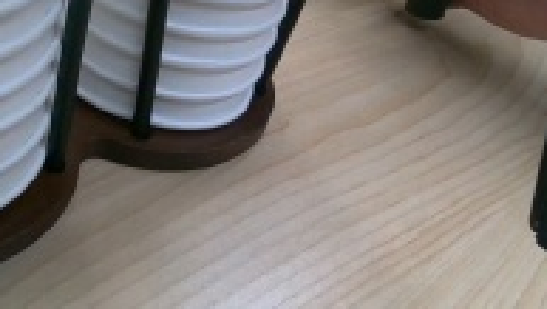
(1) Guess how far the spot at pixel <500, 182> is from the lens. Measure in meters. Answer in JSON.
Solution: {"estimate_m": 0.30}
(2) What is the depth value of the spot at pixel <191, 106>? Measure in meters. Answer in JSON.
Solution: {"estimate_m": 0.23}
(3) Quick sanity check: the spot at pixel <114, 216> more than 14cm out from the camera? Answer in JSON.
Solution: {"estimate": true}
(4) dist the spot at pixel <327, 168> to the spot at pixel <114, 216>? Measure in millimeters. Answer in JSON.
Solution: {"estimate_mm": 95}
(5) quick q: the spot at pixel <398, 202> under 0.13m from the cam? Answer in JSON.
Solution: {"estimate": false}
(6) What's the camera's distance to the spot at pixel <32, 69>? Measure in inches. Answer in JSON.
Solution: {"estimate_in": 6}
